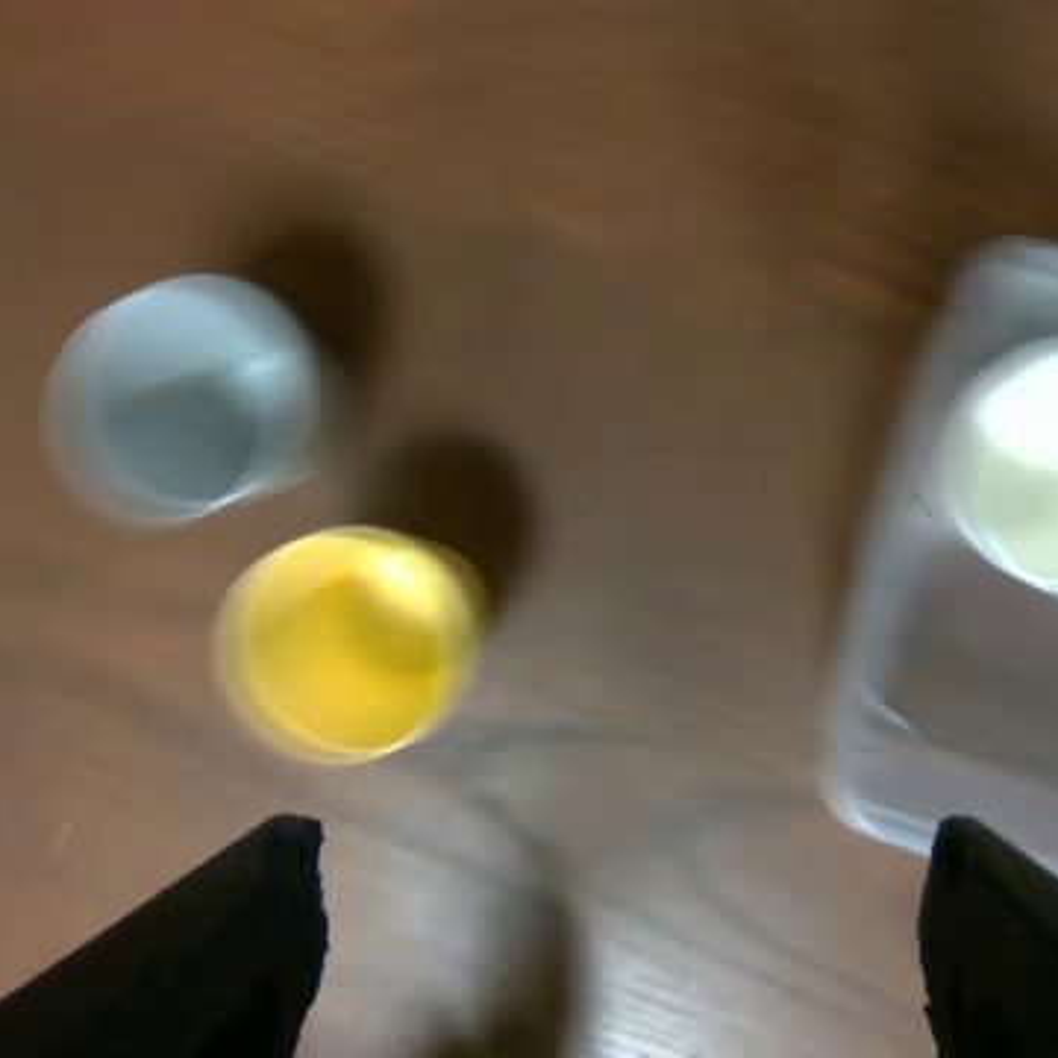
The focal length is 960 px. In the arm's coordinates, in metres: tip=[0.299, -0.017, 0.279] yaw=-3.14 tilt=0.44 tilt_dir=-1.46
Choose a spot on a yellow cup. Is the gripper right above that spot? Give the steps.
Yellow cup: pixel (345, 639)
Spot straight below the gripper: (641, 598)
Offset right in the picture ≈ -0.112 m
Offset up in the picture ≈ -0.015 m
Picture right, in the arm's axes = (cos(yaw), sin(yaw)) = (cos(-3.14), sin(-3.14)) = (-1.000, -0.002)
Picture up, in the arm's axes = (-sin(yaw), cos(yaw)) = (0.002, -1.000)
Move = offset right × picture right + offset up × picture up = -0.112 × (-1.000, -0.002) + (-0.015) × (0.002, -1.000) = (0.112, 0.015) m
Target = tip + move = (0.299, -0.017) + (0.112, 0.015) = (0.411, -0.002) m
Length of the move = √(0.112² + 0.015²) = 0.113 m
Lined up (within 0.02 m)? 0.113 ≥ 0.02, so no
